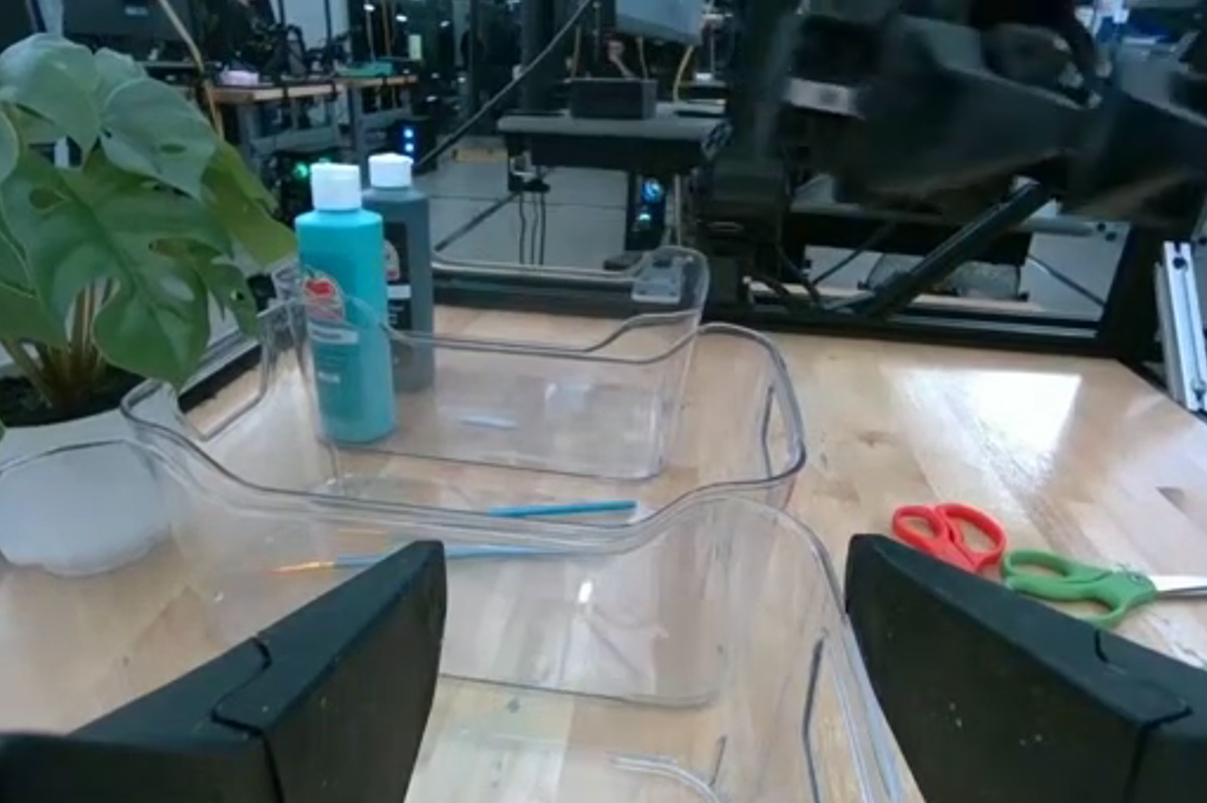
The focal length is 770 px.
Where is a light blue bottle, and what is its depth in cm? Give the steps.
Position in the image: (341, 242)
Edges: (331, 163), (365, 442)
Size in pixels = sqrt((365 - 331)^2 + (442 - 163)^2) = 281 px
Real size ≈ 16.7 cm
Distance from the camera = focal length * real size / size in pixels = 770 * 16.7 / 281 = 45.8 cm
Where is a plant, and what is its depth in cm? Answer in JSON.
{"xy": [74, 253], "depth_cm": 25.7}
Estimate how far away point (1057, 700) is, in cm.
6.6
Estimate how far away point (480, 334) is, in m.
0.704
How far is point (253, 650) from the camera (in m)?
0.072
